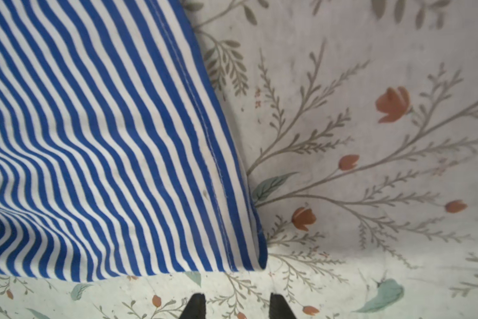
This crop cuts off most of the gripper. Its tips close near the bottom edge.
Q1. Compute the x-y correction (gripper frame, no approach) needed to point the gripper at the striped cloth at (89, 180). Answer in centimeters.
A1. left: 8.6 cm and up: 3.5 cm

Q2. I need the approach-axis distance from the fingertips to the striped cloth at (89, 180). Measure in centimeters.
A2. 4.8 cm

